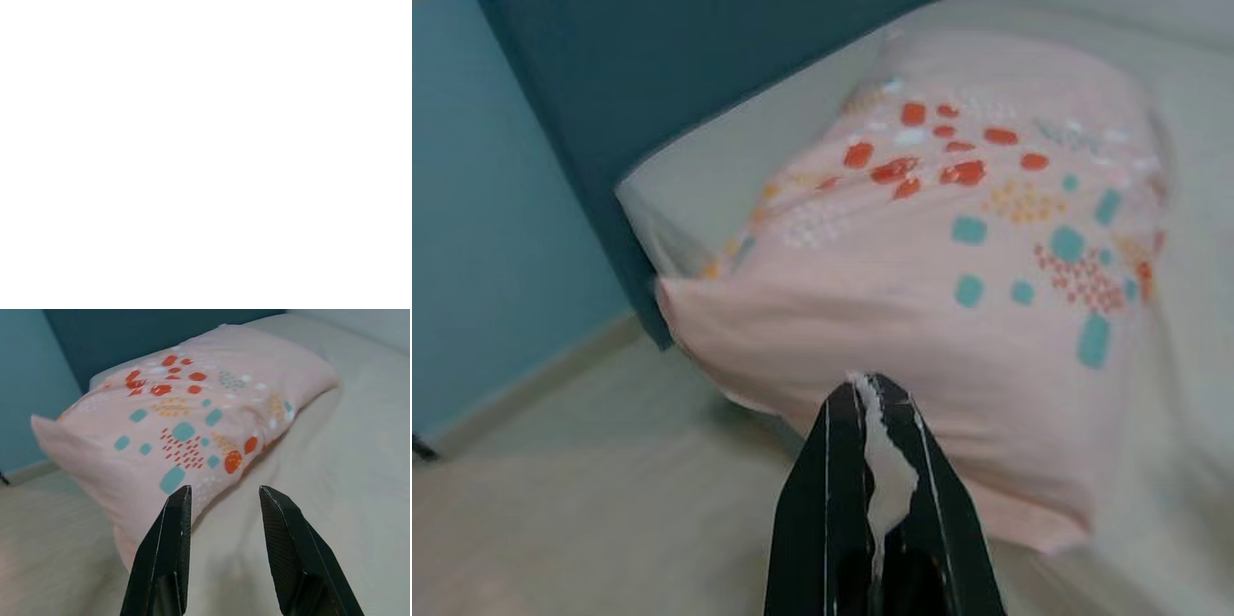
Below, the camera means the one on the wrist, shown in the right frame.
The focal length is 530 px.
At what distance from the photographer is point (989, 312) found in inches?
13.84

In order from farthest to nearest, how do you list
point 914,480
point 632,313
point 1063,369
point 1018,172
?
1. point 632,313
2. point 1018,172
3. point 1063,369
4. point 914,480

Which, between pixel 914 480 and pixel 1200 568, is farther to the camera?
pixel 1200 568

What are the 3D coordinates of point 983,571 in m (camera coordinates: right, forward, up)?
(0.019, 0.065, -0.033)

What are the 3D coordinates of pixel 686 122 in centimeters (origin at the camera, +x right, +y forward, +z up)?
(-23.0, 83.6, 29.8)

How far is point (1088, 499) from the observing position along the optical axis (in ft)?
1.165

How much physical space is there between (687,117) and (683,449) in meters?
0.571

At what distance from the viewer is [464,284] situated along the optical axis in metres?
0.822

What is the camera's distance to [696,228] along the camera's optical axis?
2.244ft

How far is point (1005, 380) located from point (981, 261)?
83 millimetres

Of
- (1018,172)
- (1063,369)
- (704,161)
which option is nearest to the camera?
(1063,369)

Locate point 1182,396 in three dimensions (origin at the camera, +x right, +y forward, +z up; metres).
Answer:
(0.302, 0.443, -0.076)

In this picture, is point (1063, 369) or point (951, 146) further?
point (951, 146)

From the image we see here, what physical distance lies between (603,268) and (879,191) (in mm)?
735

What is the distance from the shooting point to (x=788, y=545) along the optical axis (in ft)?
0.229

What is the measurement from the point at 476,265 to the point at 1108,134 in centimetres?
89.1

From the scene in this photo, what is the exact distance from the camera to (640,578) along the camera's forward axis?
813 mm

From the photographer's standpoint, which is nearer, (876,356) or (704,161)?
(876,356)

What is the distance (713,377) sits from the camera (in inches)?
19.29

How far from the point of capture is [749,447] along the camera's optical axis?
926mm

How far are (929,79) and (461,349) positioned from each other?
85.3 cm

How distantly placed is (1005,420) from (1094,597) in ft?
0.518

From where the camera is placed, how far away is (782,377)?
1.384 ft
